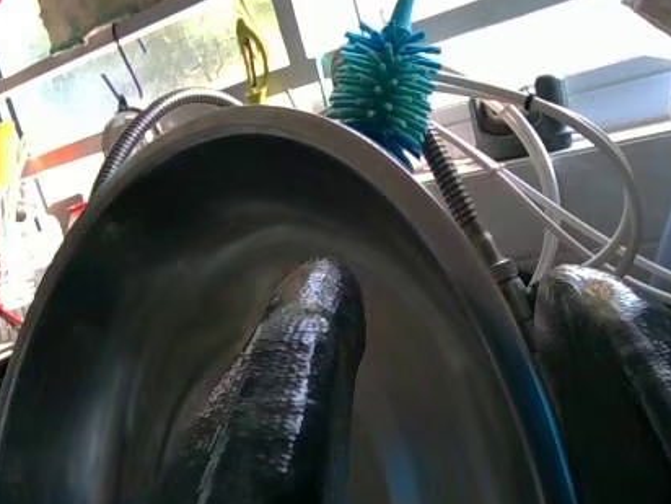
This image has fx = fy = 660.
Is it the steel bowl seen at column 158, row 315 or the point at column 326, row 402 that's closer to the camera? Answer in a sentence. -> In the depth comparison of the steel bowl seen at column 158, row 315 and the point at column 326, row 402, the closer one is the point at column 326, row 402.
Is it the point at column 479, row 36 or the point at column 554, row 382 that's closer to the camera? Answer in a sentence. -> In the depth comparison of the point at column 479, row 36 and the point at column 554, row 382, the closer one is the point at column 554, row 382.
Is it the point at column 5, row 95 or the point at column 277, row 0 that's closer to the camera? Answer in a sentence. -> In the depth comparison of the point at column 5, row 95 and the point at column 277, row 0, the closer one is the point at column 277, row 0.
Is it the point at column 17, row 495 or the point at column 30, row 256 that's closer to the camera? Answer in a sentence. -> In the depth comparison of the point at column 17, row 495 and the point at column 30, row 256, the closer one is the point at column 17, row 495.
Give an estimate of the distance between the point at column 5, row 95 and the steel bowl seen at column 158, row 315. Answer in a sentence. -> In the real scene, the point at column 5, row 95 and the steel bowl seen at column 158, row 315 are separated by 774 mm, point to point.
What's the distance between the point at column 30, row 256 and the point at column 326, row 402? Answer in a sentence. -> The Euclidean distance from the point at column 30, row 256 to the point at column 326, row 402 measures 891 mm.
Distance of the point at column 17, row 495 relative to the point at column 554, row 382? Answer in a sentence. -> The Euclidean distance from the point at column 554, row 382 to the point at column 17, row 495 measures 189 mm.
